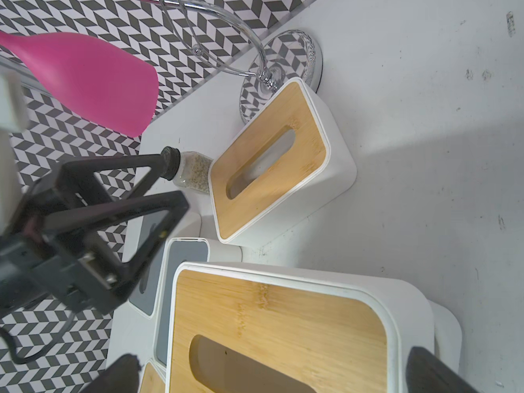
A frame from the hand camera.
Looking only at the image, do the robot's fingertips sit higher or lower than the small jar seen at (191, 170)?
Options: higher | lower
lower
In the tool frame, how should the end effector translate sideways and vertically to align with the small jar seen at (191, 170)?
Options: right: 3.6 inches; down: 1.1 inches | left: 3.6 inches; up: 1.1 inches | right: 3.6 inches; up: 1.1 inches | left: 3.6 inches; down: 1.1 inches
left: 3.6 inches; down: 1.1 inches
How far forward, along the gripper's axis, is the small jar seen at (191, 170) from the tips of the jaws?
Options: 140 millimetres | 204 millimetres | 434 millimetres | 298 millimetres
298 millimetres
